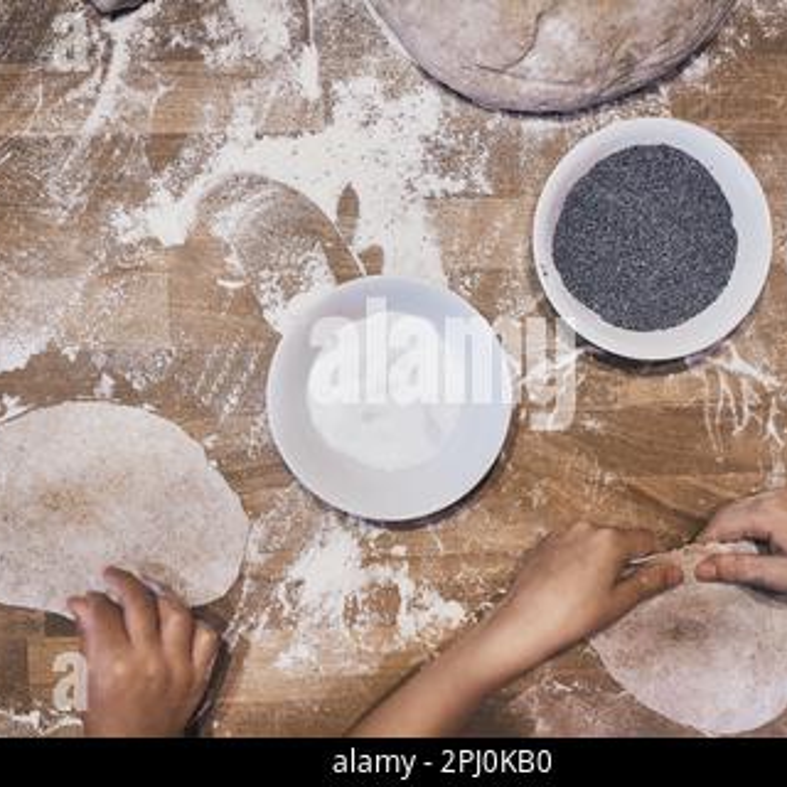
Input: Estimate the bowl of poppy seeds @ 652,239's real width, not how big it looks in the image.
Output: About 0.138 m
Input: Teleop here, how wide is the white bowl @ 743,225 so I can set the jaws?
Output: About 0.137 m
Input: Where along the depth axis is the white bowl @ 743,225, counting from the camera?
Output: About 0.962 m
